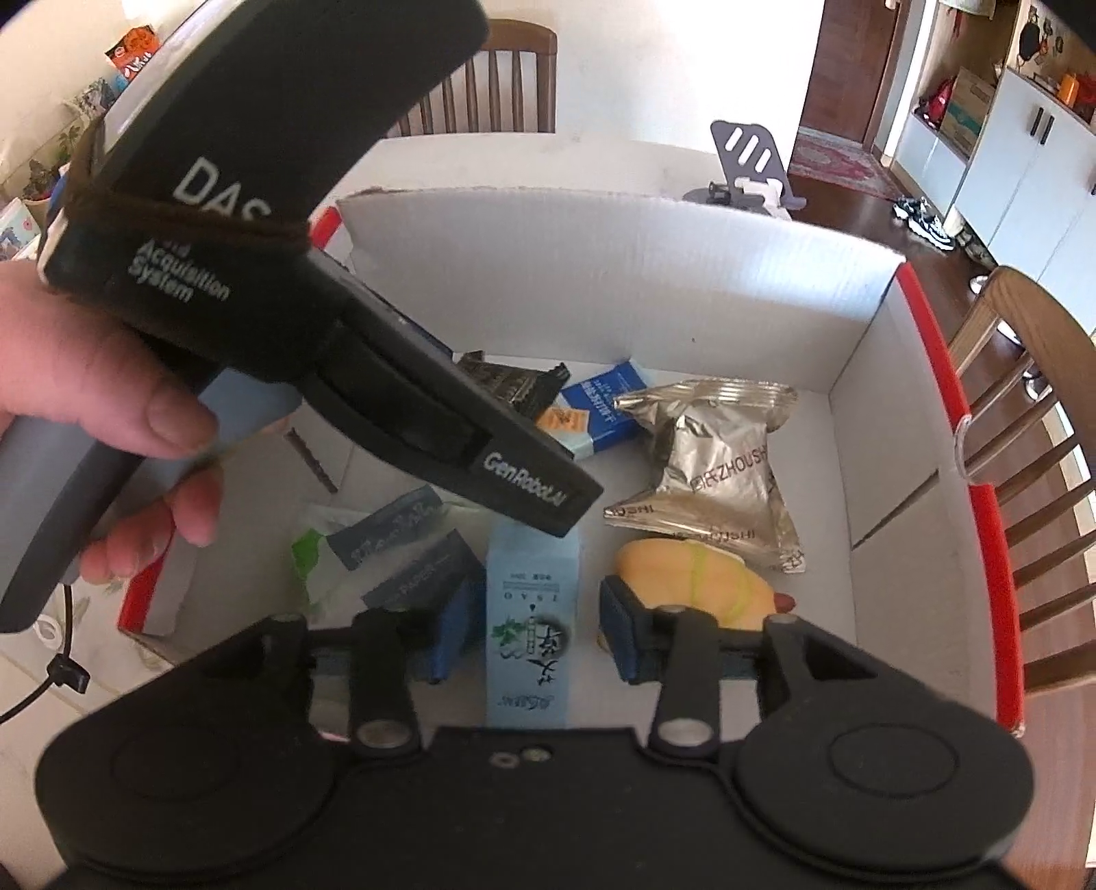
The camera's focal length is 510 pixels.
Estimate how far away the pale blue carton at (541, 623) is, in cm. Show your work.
True span ≈ 2.8 cm
Opposite edges: (487, 623), (575, 624)
Span in pixels = sqrt((575 - 487)^2 + (624 - 623)^2) = 88 px
Distance = focal length * true span / span in pixels = 510 * 2.8 / 88 = 16.2 cm
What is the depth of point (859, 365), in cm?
21.9
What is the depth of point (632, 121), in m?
0.890
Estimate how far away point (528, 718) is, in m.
0.158
